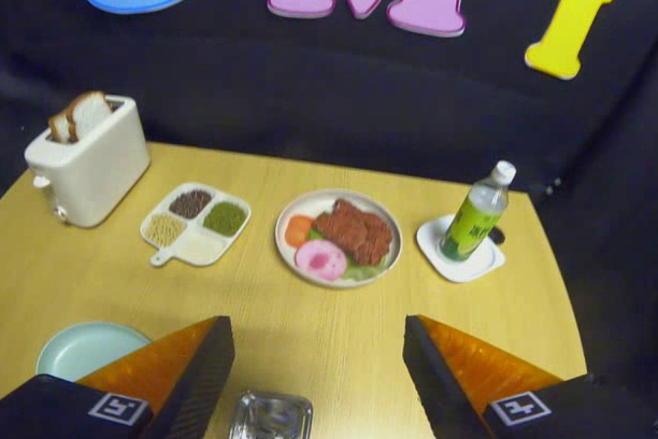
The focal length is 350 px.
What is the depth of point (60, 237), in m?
0.502
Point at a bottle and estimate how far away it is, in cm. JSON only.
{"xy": [486, 200], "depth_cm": 45.5}
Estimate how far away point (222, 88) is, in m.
0.662
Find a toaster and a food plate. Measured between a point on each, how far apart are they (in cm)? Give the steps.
Toaster: pixel (85, 173), depth: about 46.9 cm
Food plate: pixel (333, 270), depth: about 50.6 cm
Difference in the image plane: about 42.8 cm
Depth difference = 50.6 - 46.9 = 3.7 cm
Total distance = sqrt(difference in the image plane^2 + depth difference^2) = sqrt(42.8^2 + 3.7^2) = 43.0 cm
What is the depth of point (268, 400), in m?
0.309
